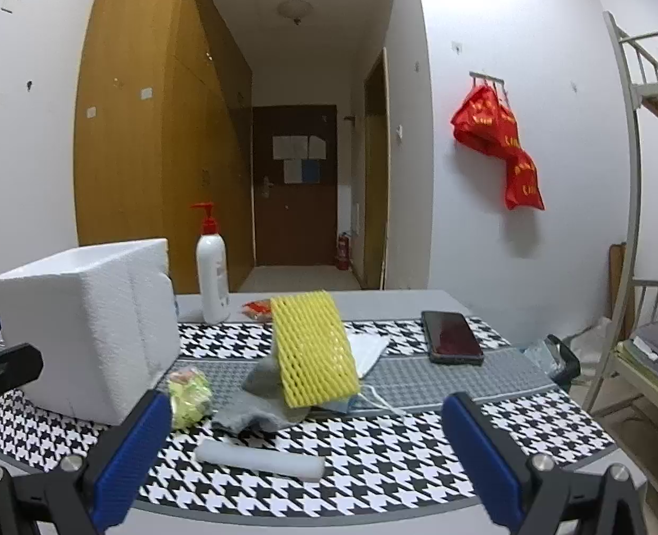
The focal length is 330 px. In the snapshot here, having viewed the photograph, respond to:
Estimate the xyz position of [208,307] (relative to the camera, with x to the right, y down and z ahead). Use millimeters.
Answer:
(-195, 62, 496)

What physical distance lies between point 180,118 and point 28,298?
65.57 inches

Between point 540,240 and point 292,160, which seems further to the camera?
point 292,160

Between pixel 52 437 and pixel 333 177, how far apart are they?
3.93 m

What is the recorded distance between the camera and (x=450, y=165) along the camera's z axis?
1.35m

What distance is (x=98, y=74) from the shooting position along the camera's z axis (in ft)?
3.93

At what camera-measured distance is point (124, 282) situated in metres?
0.27

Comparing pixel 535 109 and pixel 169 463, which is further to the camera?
pixel 535 109

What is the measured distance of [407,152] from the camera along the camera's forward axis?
171.1 centimetres

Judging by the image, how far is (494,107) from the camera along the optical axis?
1190 millimetres

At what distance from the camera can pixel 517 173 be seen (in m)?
1.28

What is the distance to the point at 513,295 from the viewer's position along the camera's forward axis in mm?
1511

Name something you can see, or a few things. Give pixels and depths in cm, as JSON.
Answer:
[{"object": "green crumpled packet", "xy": [189, 397], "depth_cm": 26.7}, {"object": "houndstooth table mat", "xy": [389, 447], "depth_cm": 24.9}, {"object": "white foam roll", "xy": [261, 460], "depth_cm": 22.0}, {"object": "black phone", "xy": [451, 337], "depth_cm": 44.1}, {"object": "grey sock", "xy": [255, 410], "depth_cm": 24.3}, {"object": "white foam box", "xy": [89, 331], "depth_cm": 23.1}]

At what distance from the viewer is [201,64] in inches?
68.91

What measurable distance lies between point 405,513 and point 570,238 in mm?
1879

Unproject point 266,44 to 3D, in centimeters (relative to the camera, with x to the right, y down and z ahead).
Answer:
(-59.9, -237.7, 278.2)

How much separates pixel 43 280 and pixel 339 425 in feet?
1.04

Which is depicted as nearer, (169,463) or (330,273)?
(169,463)
